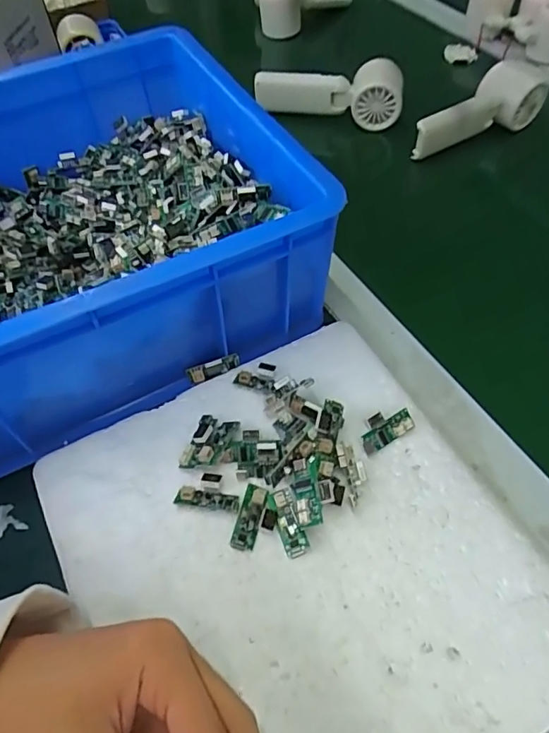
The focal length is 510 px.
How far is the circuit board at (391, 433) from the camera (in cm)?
34.0
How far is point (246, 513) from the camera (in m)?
0.307
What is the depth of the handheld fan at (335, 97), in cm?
58.0
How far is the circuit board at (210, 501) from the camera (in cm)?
31.7
